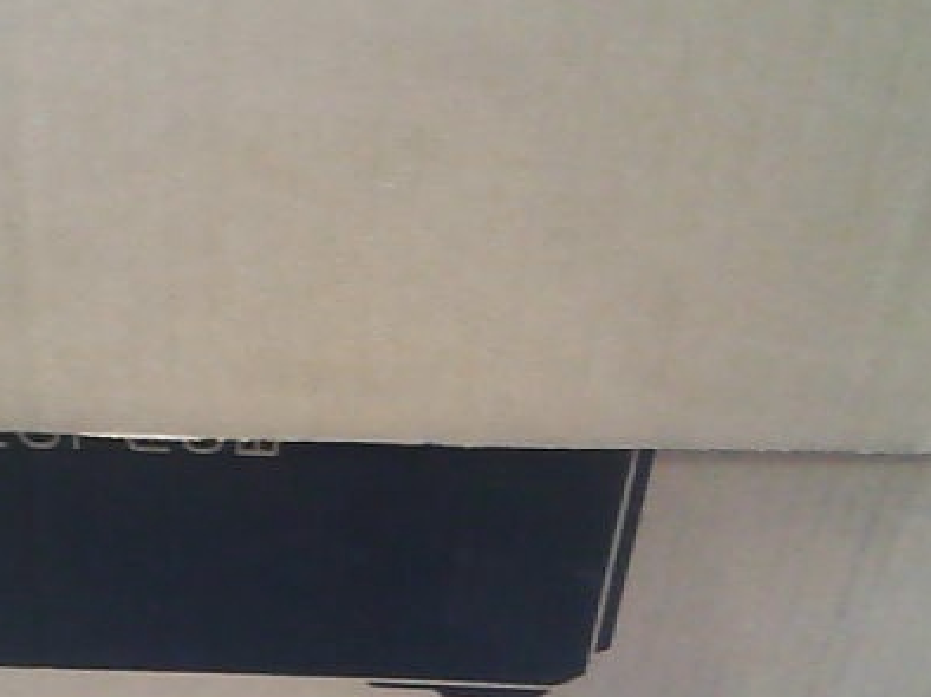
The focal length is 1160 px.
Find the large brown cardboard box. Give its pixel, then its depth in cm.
(643, 376), 24.0 cm
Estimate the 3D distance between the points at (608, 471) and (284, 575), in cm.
8.0
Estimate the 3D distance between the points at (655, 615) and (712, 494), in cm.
3.5
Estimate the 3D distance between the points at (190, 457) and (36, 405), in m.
0.04
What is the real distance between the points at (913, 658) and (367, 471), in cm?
15.0
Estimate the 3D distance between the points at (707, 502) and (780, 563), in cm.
2.6
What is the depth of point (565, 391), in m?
0.24
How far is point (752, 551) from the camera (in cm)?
27.7
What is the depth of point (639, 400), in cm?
24.3
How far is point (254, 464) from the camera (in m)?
0.27
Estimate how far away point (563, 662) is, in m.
0.29
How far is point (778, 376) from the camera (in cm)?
24.2
